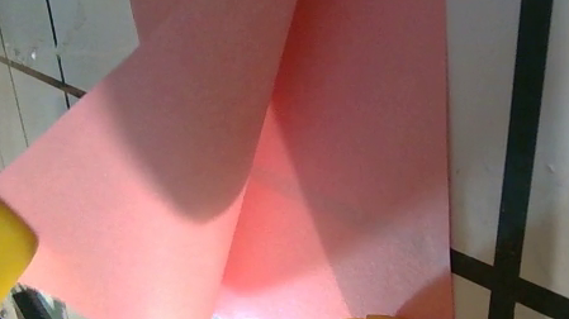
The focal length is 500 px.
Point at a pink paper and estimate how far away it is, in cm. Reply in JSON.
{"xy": [150, 187], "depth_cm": 9.0}
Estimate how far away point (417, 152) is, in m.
0.076
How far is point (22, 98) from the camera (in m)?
0.268
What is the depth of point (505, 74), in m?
0.063
